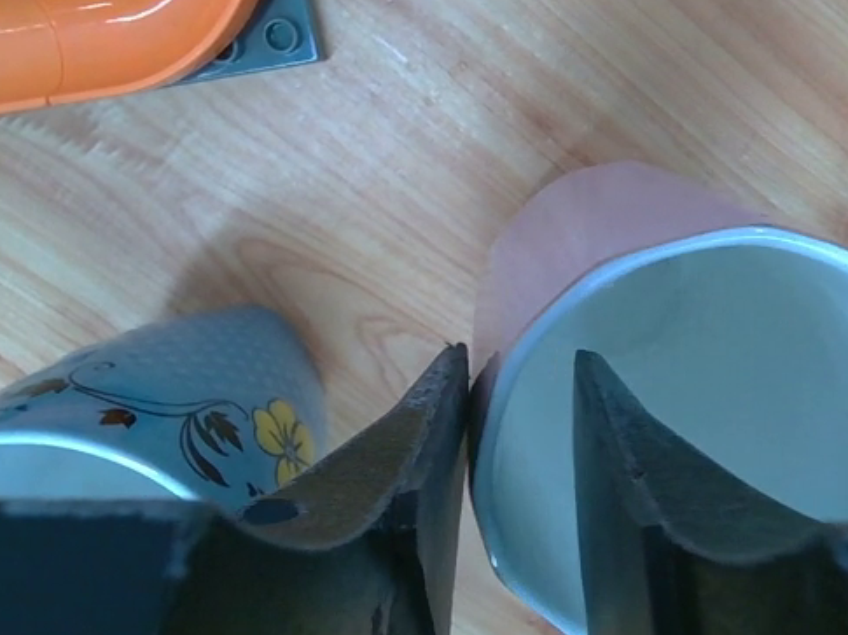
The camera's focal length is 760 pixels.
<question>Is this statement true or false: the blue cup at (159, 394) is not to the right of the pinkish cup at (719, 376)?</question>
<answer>true</answer>
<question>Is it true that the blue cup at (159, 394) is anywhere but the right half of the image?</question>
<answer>yes</answer>
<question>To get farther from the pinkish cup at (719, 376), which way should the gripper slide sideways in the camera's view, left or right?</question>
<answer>left</answer>
